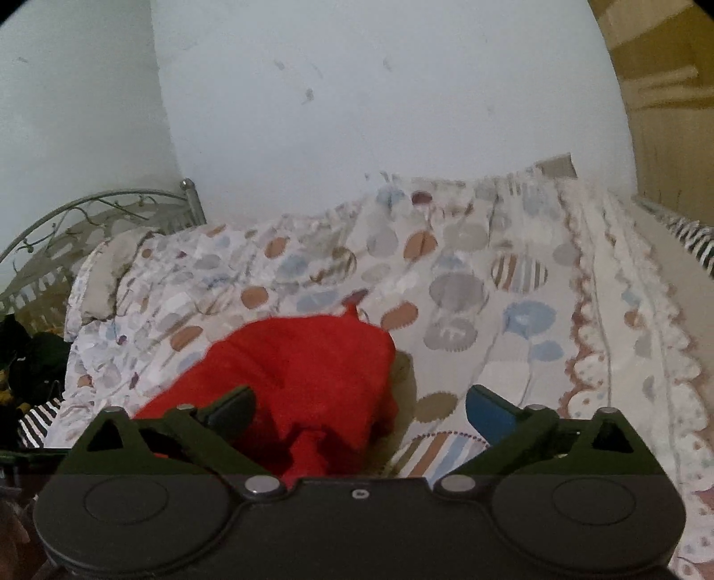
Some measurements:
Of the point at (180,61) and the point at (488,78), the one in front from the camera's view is the point at (488,78).
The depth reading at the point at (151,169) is 1504 mm.
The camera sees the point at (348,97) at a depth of 1266 mm.
